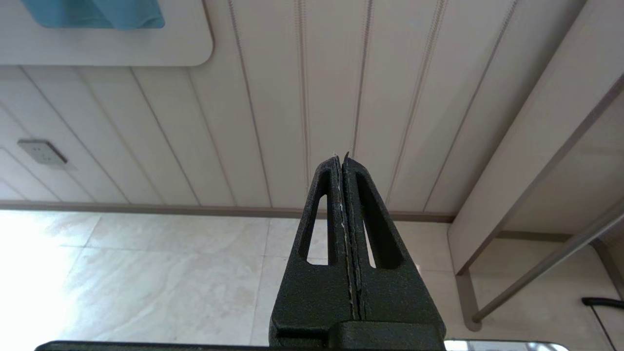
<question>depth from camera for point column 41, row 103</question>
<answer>714 millimeters.</answer>
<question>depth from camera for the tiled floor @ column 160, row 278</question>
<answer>998 millimeters.</answer>
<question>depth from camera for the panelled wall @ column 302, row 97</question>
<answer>679 millimeters.</answer>
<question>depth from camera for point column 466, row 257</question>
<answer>867 millimeters.</answer>
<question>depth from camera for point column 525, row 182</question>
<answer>607 millimeters.</answer>
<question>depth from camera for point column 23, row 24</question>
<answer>550 millimeters.</answer>
